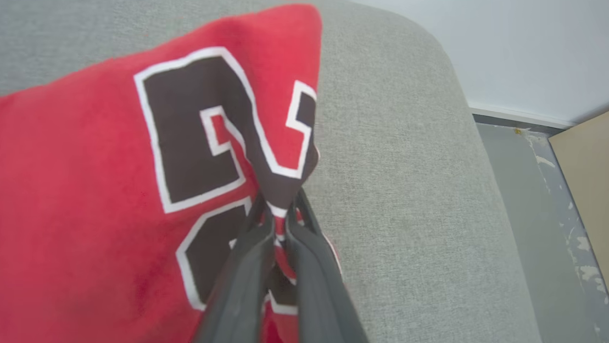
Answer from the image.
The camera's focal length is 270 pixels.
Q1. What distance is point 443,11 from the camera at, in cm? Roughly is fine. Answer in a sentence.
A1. The distance from the camera to point 443,11 is 47 centimetres.

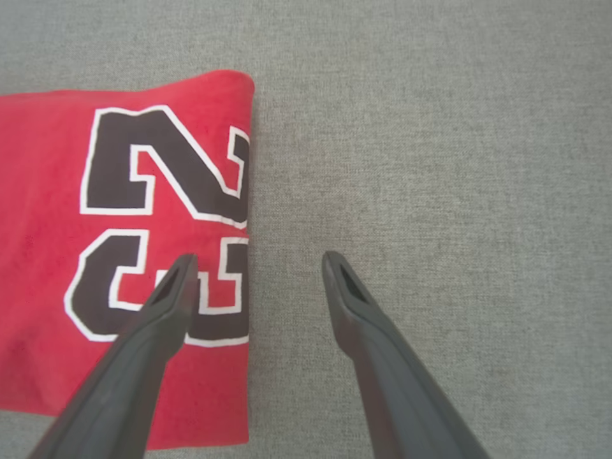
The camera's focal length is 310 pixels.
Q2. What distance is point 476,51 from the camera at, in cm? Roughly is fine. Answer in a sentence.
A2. The distance from the camera to point 476,51 is 17 centimetres.

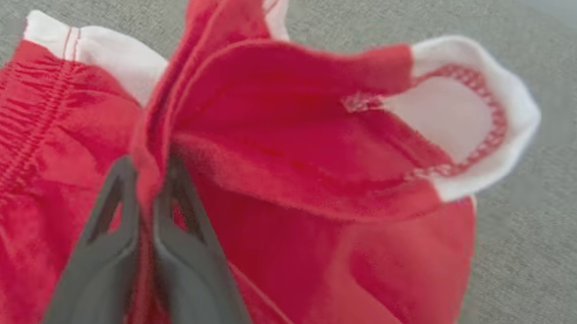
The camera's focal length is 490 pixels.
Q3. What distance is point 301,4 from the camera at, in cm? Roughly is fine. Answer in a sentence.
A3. The distance from the camera to point 301,4 is 23 centimetres.

